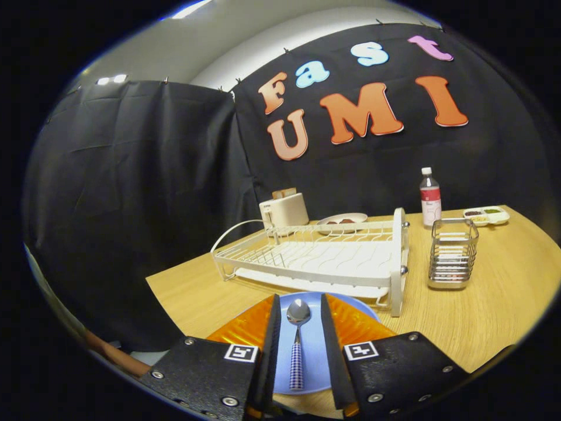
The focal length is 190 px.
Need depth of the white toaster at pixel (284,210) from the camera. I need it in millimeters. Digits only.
726
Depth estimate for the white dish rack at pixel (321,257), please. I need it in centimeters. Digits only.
45.2
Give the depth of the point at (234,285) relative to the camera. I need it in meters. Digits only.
0.438
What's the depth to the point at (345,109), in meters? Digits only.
0.752
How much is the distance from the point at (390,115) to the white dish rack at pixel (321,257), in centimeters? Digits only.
72.4
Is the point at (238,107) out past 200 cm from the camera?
No.
